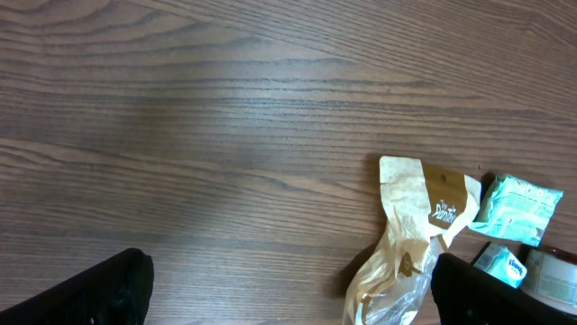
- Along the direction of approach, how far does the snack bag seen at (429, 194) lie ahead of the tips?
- 16.9 cm
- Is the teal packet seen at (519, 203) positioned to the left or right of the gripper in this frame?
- right
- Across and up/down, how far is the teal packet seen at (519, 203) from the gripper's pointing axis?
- right 26.9 cm, down 11.9 cm
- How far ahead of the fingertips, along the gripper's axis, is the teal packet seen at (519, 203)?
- 21.3 cm
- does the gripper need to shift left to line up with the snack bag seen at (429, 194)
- no
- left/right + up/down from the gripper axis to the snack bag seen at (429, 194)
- right 13.6 cm, down 7.9 cm
